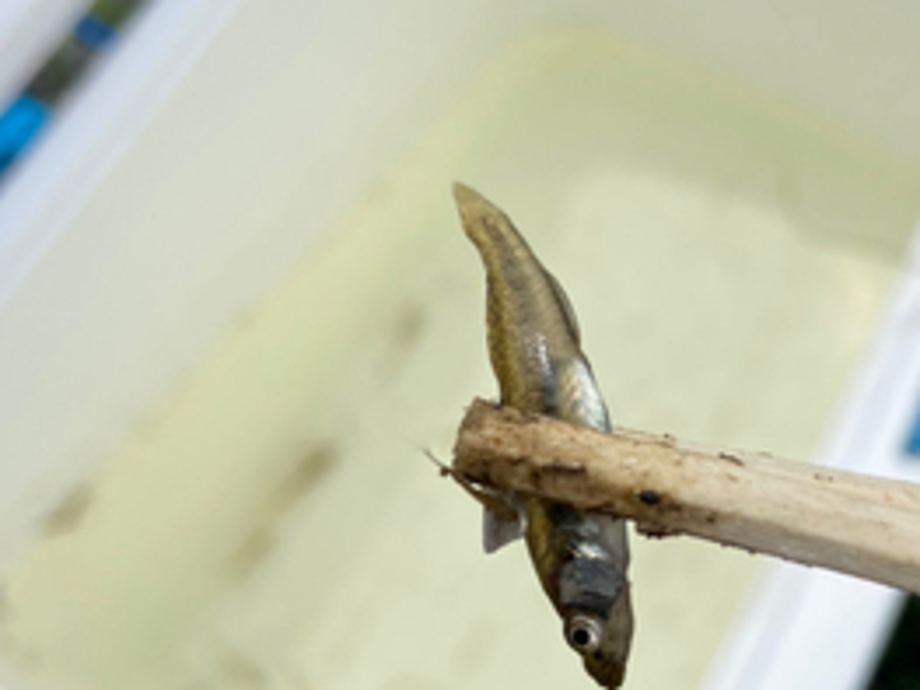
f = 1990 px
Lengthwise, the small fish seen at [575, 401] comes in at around 43 mm.
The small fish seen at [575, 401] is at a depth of 164 mm.
